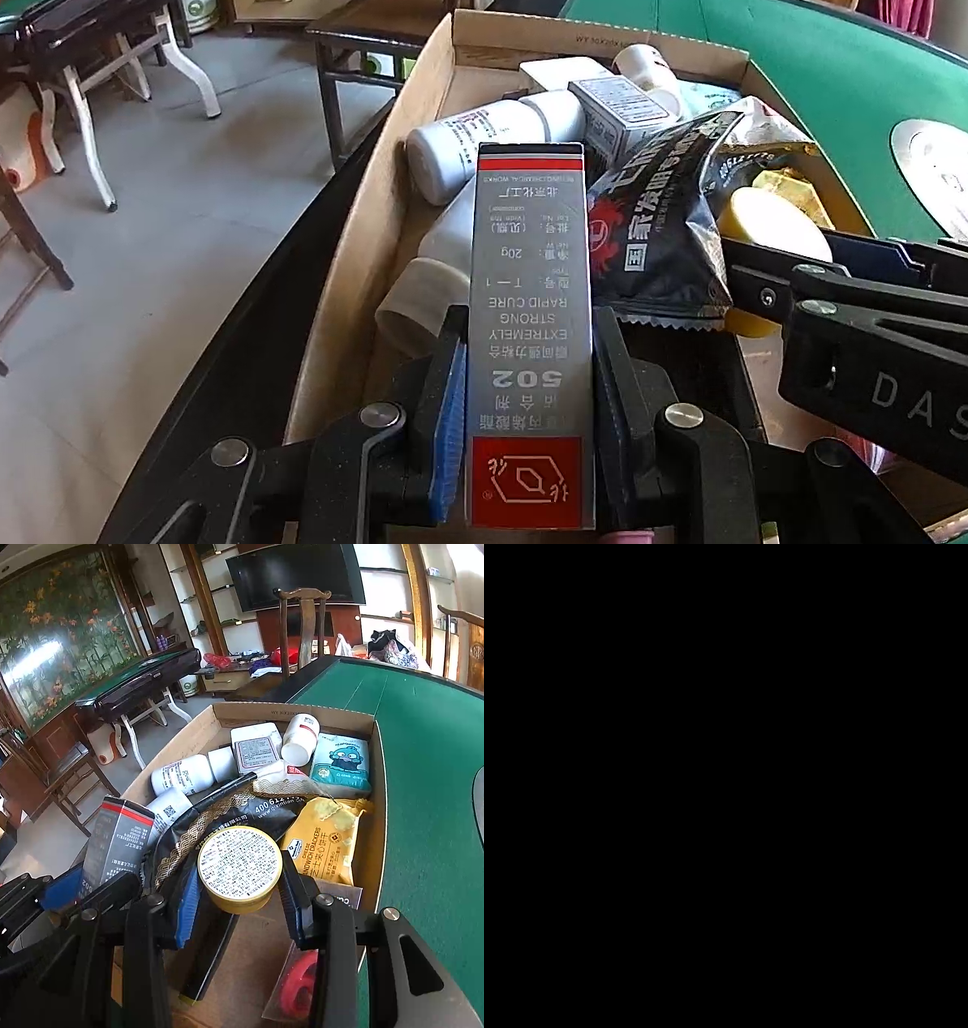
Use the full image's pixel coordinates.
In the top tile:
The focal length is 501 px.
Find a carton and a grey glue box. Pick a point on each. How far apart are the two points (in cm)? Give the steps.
Carton: at (347, 292), depth ≈ 14.7 cm
Grey glue box: at (530, 324), depth ≈ 10.4 cm
Difference in the image plane ≈ 5.6 cm
Depth difference = 14.7 − 10.4 = 4.3 cm
Distance = √(difference in the image plane² + depth difference²) = √(5.6² + 4.3²) = 7.1 cm
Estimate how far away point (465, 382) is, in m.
0.10
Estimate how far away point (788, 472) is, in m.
0.07
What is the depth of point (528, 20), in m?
0.30
